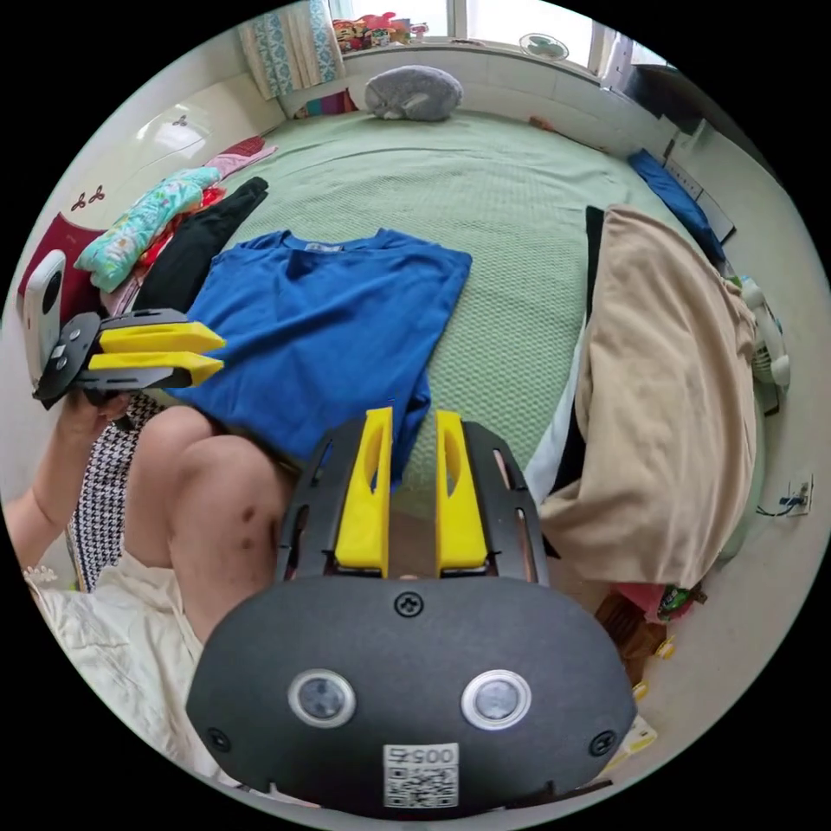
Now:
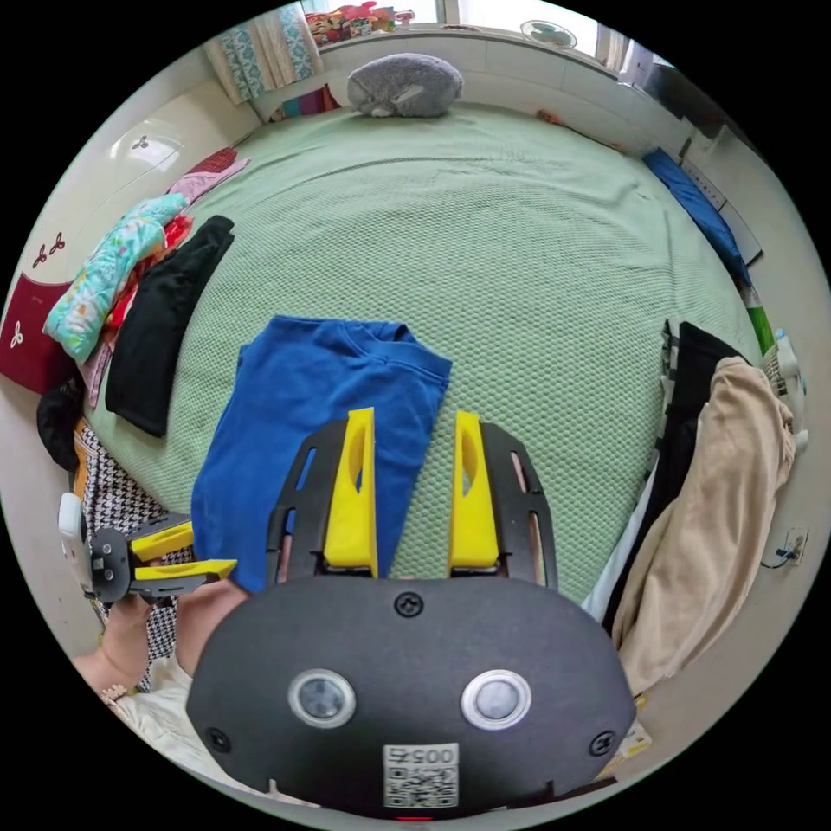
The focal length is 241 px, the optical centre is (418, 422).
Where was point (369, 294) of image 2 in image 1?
[366, 217]
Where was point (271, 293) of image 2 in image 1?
[296, 222]
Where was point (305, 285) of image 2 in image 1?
[322, 215]
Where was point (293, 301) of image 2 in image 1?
[312, 224]
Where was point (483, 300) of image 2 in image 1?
[444, 217]
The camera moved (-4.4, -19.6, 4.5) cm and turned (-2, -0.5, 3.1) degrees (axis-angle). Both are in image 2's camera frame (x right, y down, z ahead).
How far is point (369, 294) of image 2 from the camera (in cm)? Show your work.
Match in image 1: (366, 217)
Lens distortion: too large to triangulate
Estimated depth ≈ 25.2 cm
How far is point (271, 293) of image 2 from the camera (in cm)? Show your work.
Match in image 1: (296, 222)
Lens distortion: too large to triangulate
Estimated depth ≈ 26.8 cm
